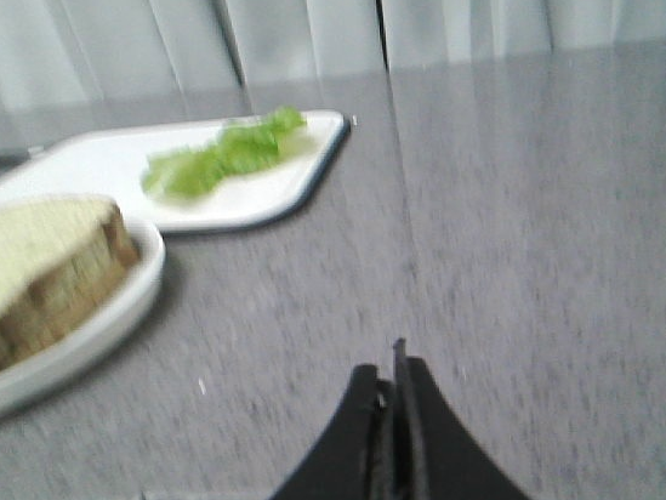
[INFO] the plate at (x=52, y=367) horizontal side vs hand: left
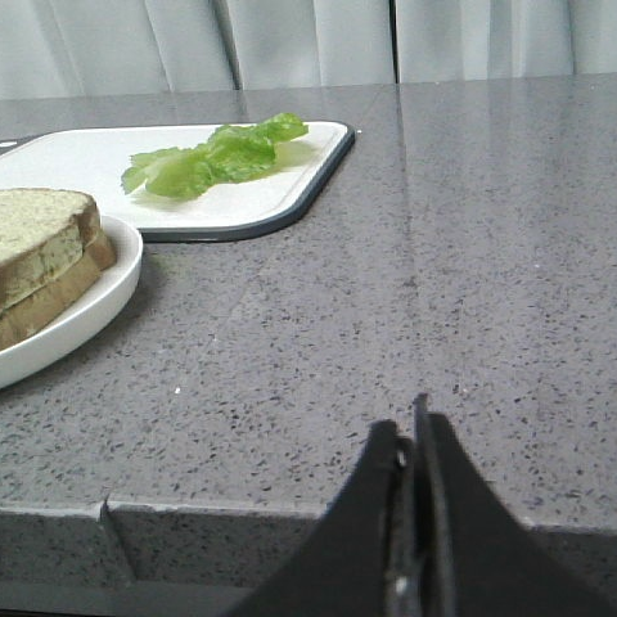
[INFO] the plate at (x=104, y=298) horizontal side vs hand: left
